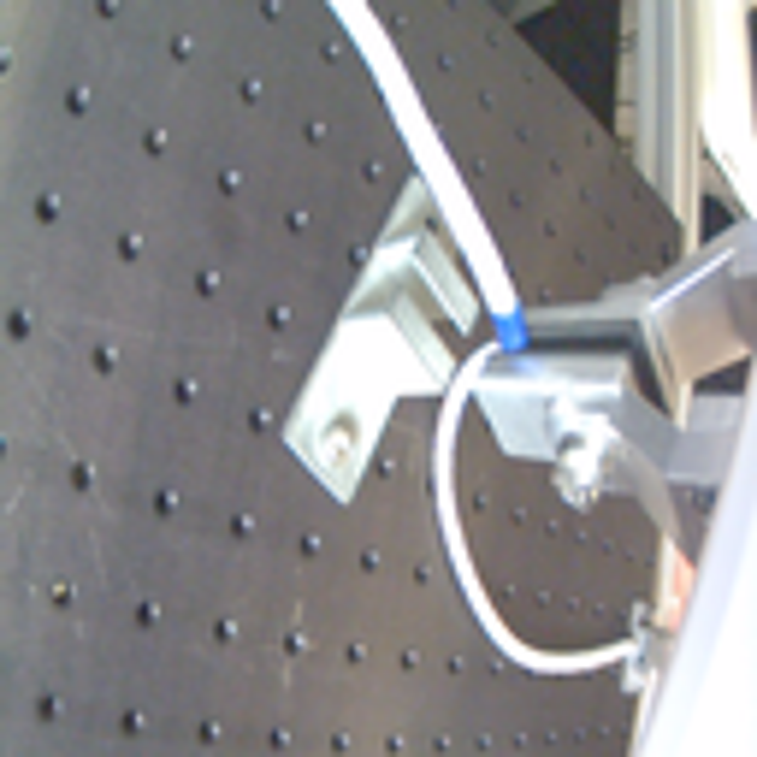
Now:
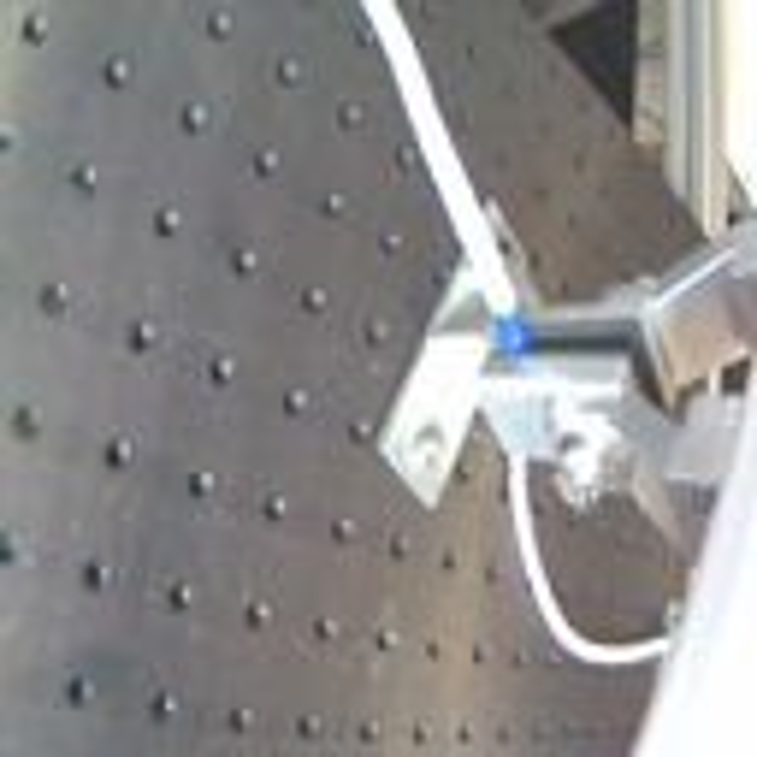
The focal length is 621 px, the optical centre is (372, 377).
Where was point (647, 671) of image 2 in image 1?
[610, 677]
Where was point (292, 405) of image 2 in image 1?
[185, 393]
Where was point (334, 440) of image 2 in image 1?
[231, 431]
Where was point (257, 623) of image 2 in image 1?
[149, 623]
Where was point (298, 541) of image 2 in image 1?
[192, 536]
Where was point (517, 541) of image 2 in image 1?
[445, 539]
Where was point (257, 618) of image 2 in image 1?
[149, 617]
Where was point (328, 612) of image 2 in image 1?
[228, 611]
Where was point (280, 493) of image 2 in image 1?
[173, 486]
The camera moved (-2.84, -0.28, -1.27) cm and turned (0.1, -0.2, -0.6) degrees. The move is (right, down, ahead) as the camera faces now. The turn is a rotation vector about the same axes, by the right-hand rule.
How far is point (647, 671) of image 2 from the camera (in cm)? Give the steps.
In image 1: (610, 677)
Lens distortion: too large to triangulate
Depth by eye ≈ 30.2 cm
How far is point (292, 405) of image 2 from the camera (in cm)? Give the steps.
In image 1: (185, 393)
Lens distortion: small
Without the rotation = (185, 393) rotated by (-0.1, 0.2, 0.6) degrees = (187, 392)
Parallax in x = 187 - 292 = -105 px
Pixels from centre = 187 - 372 = -185 px
Depth = (focal length * move right - pixels from centre * move ahead) / parallax = (621 * (-2.84) - (-185) * (-1.27)) / (-105) = (-1763.64 - 234.95) / (-105) = -1998.59 / (-105) = 19.0 cm
